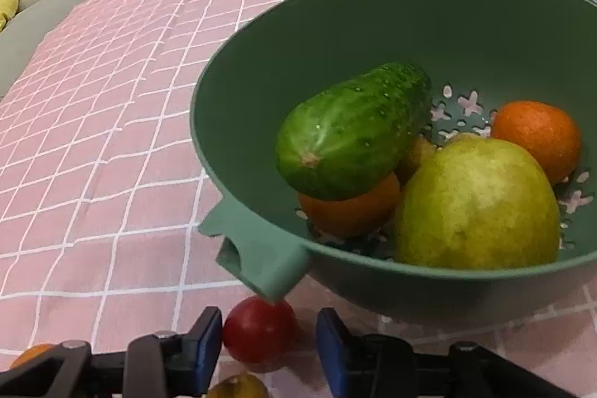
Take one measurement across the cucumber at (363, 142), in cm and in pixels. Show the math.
True size ~ 3.1 cm
Edges: (331, 86), (383, 177)
Size in the image = sqrt((383 - 331)**2 + (177 - 86)**2) = 105 px
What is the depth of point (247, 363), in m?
0.15
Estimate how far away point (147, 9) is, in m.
0.53
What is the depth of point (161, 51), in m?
0.40
